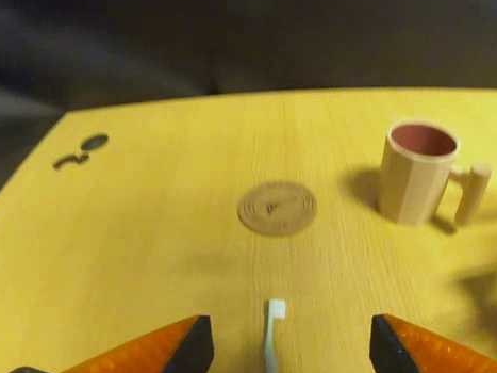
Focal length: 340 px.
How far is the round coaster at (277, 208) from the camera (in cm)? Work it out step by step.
True span ≈ 9.4 cm
Opposite edges: (237, 208), (315, 208)
Span in pixels = 315 - 237 = 78 px
Distance from the camera = focal length × true span / span in pixels = 340 × 9.4 / 78 = 41.0 cm
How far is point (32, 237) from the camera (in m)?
0.342
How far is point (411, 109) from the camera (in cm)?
60.6
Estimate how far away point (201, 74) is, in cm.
59.3
